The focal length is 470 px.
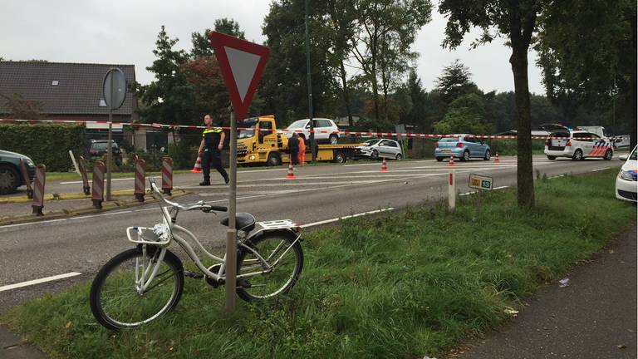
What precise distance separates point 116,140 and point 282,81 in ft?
82.5

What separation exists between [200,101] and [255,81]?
30.8 metres

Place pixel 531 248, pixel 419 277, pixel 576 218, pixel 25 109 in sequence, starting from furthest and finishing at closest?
pixel 25 109 > pixel 576 218 > pixel 531 248 > pixel 419 277

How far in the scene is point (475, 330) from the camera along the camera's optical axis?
3818 mm

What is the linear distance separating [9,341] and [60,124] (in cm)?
2013

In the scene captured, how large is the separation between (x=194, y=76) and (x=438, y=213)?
31556 millimetres

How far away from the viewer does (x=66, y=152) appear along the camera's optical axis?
20.9 m

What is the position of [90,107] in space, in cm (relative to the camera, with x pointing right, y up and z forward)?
(-2279, 718, 4747)

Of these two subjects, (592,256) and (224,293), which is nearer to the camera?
(224,293)

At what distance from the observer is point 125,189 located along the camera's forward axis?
42.8 feet

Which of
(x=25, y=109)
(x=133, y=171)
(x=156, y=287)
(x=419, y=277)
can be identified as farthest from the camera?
(x=25, y=109)

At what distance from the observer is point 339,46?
42.7 meters

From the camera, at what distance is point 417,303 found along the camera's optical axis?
3879 mm

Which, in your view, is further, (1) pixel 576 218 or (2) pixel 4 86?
(2) pixel 4 86

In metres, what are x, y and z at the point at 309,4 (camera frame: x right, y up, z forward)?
(-0.87, 16.01, 43.47)

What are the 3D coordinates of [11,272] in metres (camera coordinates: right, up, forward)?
(-3.42, -1.04, 5.27)

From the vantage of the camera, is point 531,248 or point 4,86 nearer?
point 531,248

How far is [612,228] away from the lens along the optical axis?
7699 mm

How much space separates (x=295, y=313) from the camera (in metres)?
3.62

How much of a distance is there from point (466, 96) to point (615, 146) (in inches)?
706

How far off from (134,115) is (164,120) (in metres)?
22.1

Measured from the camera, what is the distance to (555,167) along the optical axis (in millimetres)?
20562

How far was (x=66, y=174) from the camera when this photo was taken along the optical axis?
1881 centimetres
